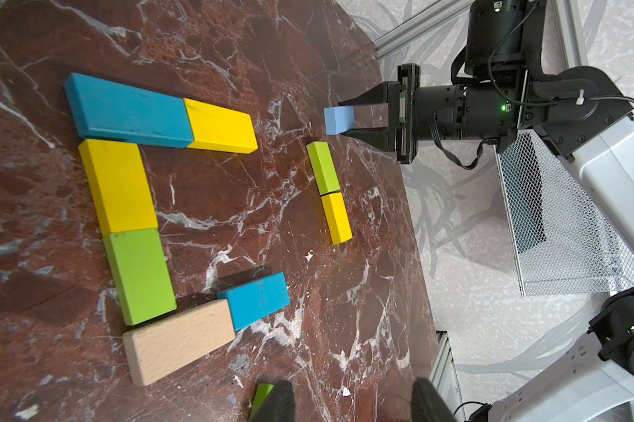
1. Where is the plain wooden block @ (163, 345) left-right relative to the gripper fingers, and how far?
Approximately 113 millimeters to the left.
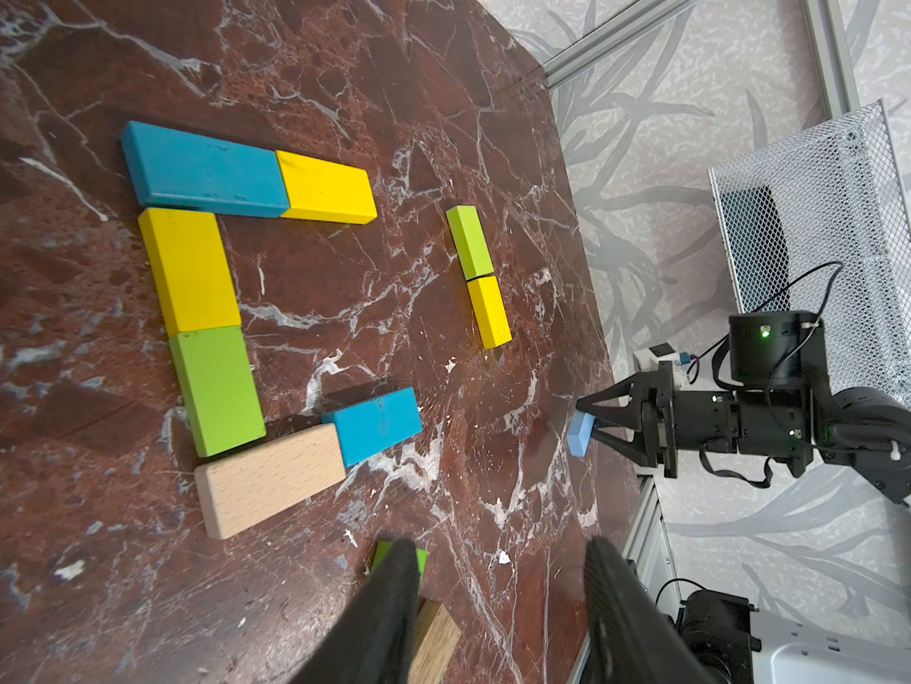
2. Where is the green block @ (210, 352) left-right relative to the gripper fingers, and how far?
Approximately 127 millimeters to the left.
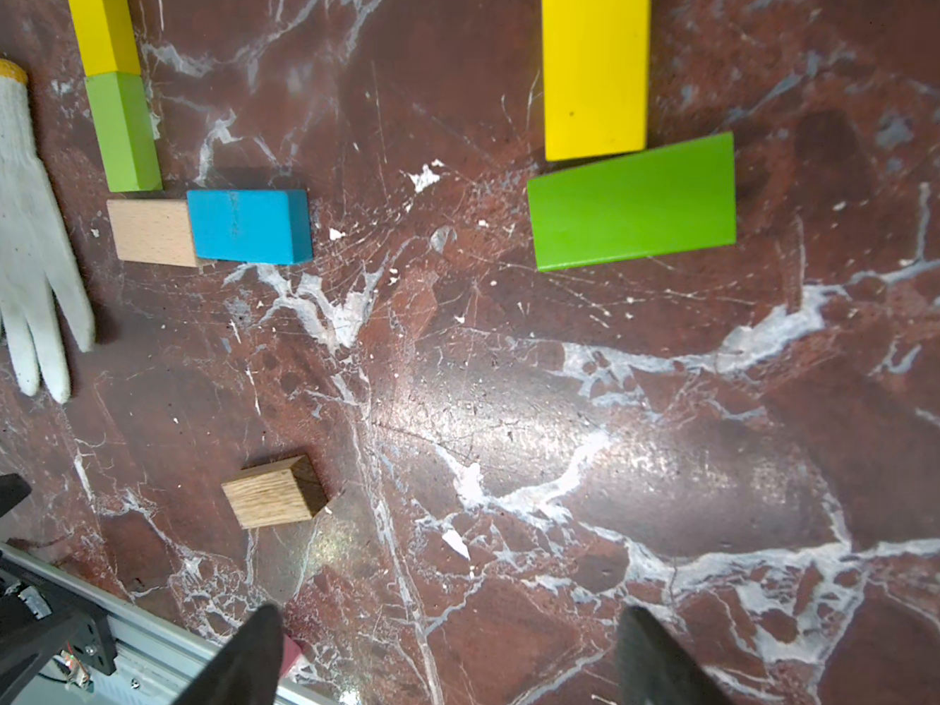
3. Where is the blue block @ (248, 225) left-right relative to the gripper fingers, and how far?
Approximately 91 millimeters to the left.
